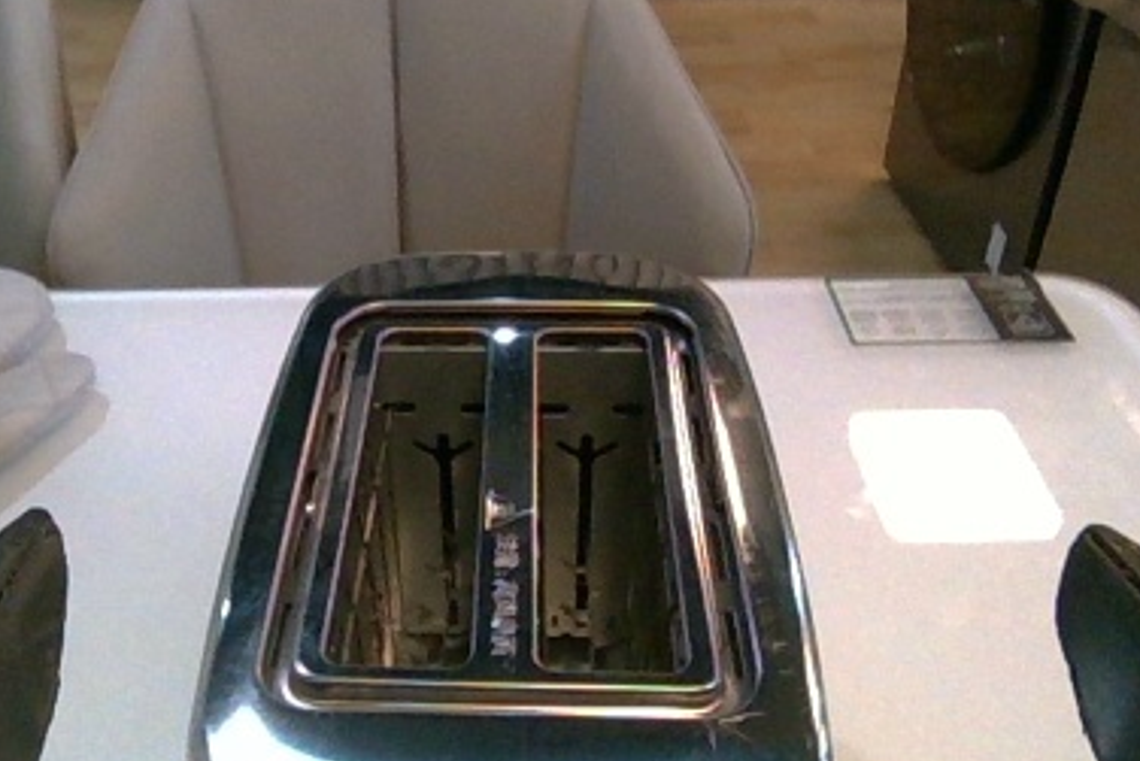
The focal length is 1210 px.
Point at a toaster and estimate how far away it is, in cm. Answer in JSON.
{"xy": [510, 744], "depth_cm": 26.9}
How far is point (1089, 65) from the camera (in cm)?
165.4
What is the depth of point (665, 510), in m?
0.342
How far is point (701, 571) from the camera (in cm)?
31.7
